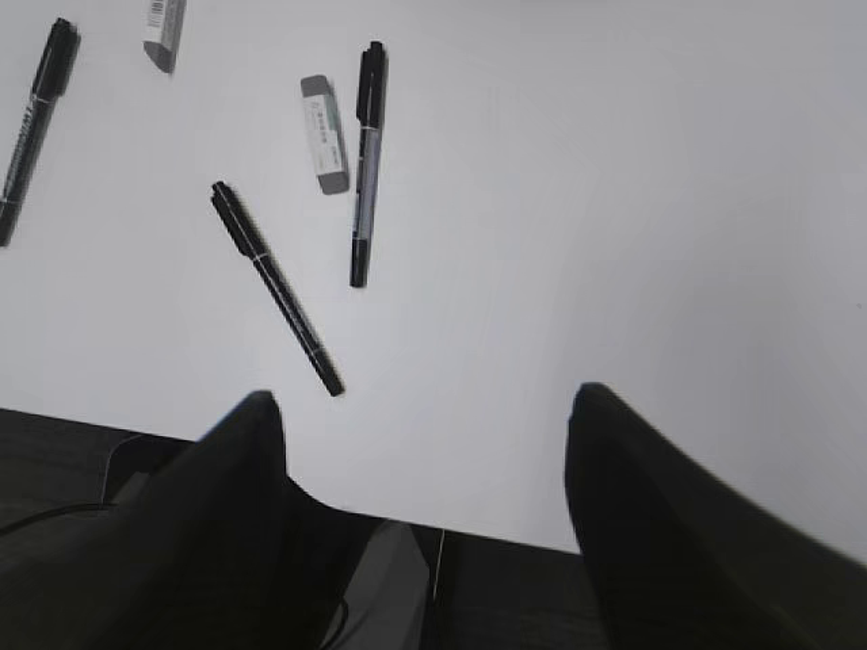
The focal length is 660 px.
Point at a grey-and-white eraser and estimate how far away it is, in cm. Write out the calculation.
Location: (320, 107)
Opposite edges: (315, 77), (334, 193)
Size in pixels = √((334 − 315)² + (193 − 77)²) = 118 px
Real size ≈ 6.5 cm
Depth = focal length × real size ÷ size in pixels = 660 × 6.5 ÷ 118 = 36.4 cm
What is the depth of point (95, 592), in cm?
6.4
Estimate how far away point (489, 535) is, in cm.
37.6
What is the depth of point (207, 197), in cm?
38.8
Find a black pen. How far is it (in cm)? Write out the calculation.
Location: (224, 199)
Opposite edges: (215, 184), (338, 394)
Size in pixels = √((338 − 215)² + (394 − 184)²) = 243 px
Real size ≈ 13.7 cm
Depth = focal length × real size ÷ size in pixels = 660 × 13.7 ÷ 243 = 37.2 cm
